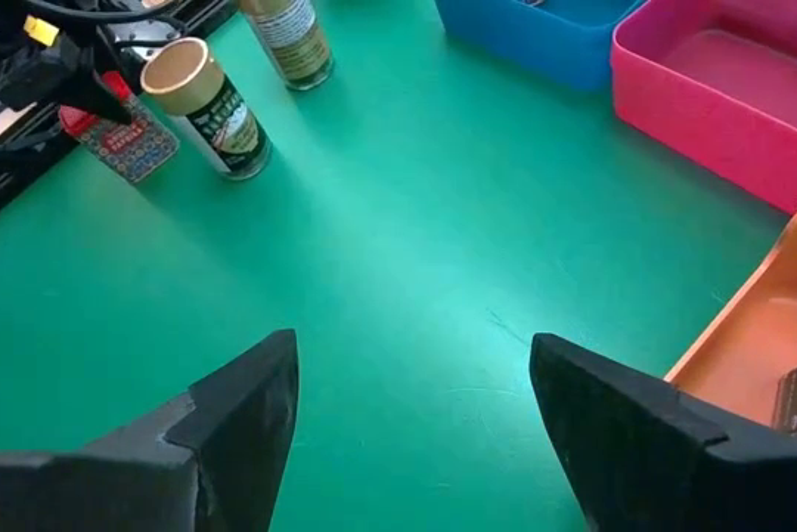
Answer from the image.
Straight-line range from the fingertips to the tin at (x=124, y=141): 45.0 cm.
